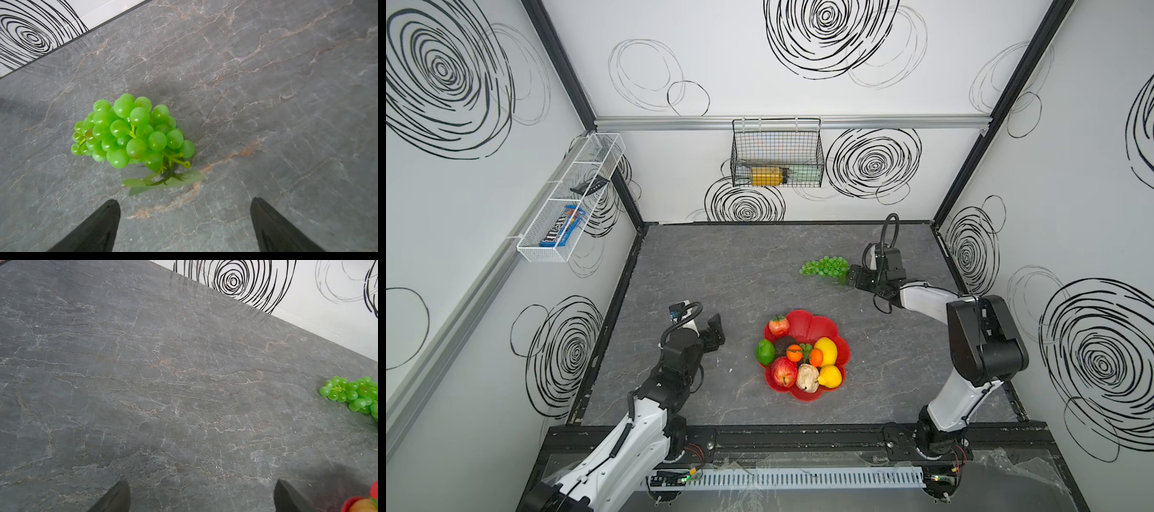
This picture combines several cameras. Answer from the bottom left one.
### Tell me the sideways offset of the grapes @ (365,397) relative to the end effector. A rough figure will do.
Right 33 cm

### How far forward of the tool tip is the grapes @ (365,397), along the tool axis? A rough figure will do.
About 26 cm

